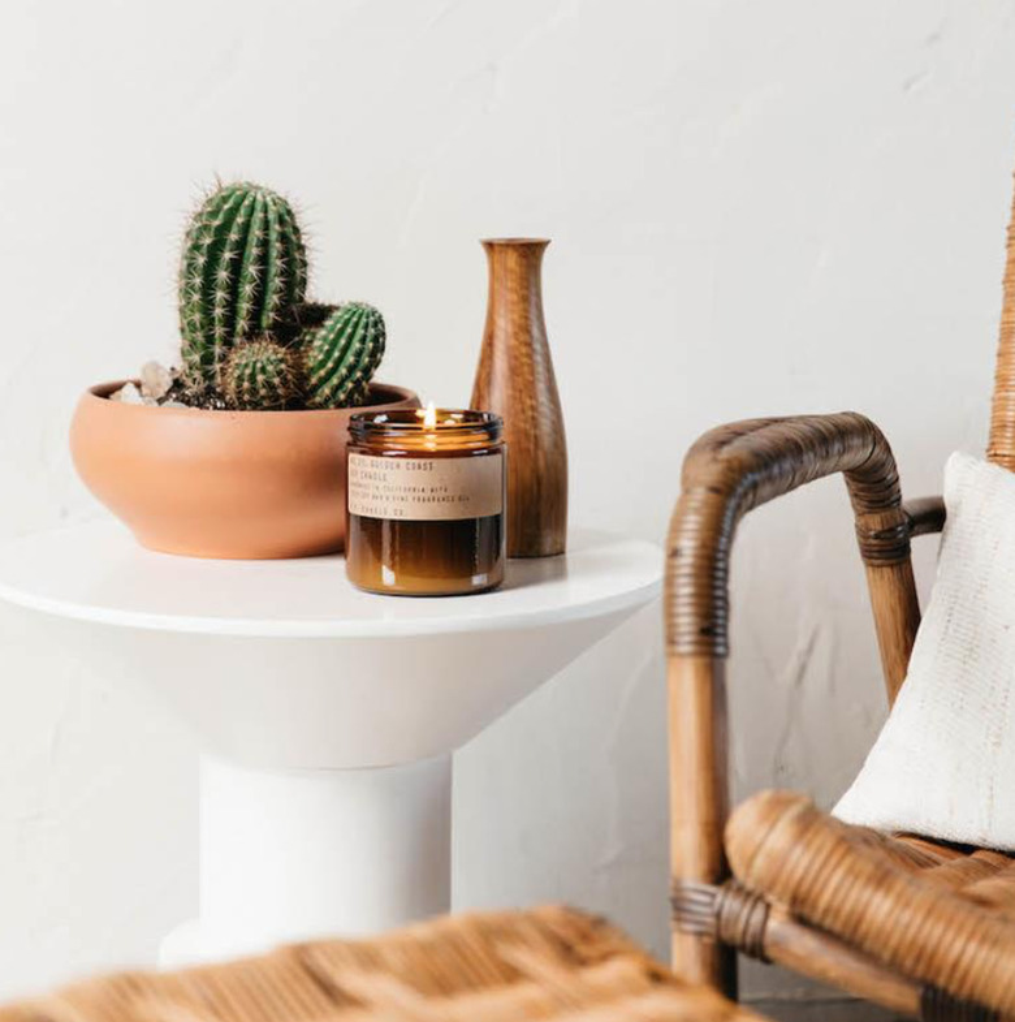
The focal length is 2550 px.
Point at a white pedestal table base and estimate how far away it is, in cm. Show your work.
Pixel: (315, 854)
Endpoints: (167, 938), (450, 815)
Size in the image = √((450 - 167)² + (938 - 815)²) = 309 px
True size ≈ 19.8 cm
Distance from the camera = focal length · true size / size in the image = 2550 · 19.8 / 309 = 163.4 cm
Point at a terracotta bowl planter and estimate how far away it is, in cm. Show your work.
Pixel: (221, 473)
Endpoints: (76, 462), (344, 483)
Size in the image = √((344 - 76)² + (483 - 462)²) = 269 px
True size ≈ 17.2 cm
Distance from the camera = focal length · true size / size in the image = 2550 · 17.2 / 269 = 163.0 cm
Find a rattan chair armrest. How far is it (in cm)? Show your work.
Pixel: (707, 603)
Endpoints: (679, 970), (816, 415)
Size in the image = √((816 - 679)² + (970 - 415)²) = 572 px
True size ≈ 30.8 cm
Distance from the camera = focal length · true size / size in the image = 2550 · 30.8 / 572 = 137.3 cm
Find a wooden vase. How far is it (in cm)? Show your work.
Pixel: (523, 397)
Endpoints: (508, 238), (541, 556)
Size in the image = √((541 - 508)² + (556 - 238)²) = 320 px
True size ≈ 21.3 cm
Distance from the camera = focal length · true size / size in the image = 2550 · 21.3 / 320 = 169.7 cm
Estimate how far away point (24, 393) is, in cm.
193.1
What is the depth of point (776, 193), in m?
1.998
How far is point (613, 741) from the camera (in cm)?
205.0
